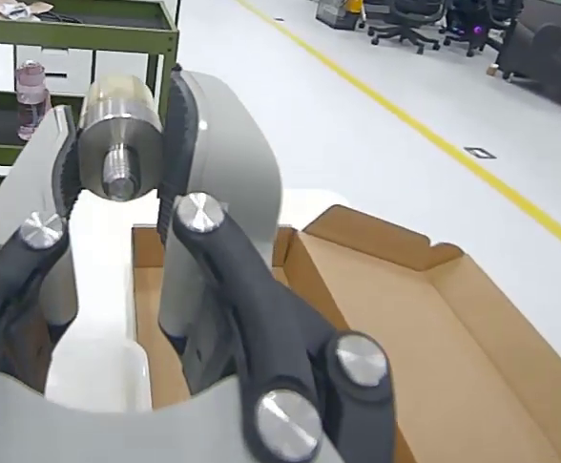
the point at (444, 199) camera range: 2.1m
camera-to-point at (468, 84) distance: 3.5m
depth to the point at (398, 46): 4.1m
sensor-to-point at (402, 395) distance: 0.5m
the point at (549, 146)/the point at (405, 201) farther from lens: the point at (549, 146)
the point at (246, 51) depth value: 3.2m
